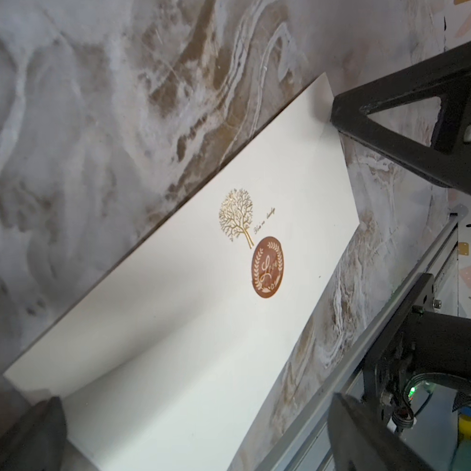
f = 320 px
Horizontal alignment with the cream envelope located at <162, 360> requires moving which way, left or right? Use a full sentence. -> The side of the gripper that the cream envelope located at <162, 360> is on is the left.
What is the projected distance from the fingertips to the cream envelope located at <162, 360> along the approach direction? Roughly is fine. Use a full sentence. -> The approach-axis offset between the TCP and the cream envelope located at <162, 360> is 3 centimetres.
